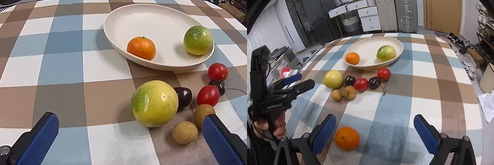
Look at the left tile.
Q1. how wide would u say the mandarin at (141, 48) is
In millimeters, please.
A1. 54mm

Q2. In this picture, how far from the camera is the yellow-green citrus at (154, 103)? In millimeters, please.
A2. 200mm

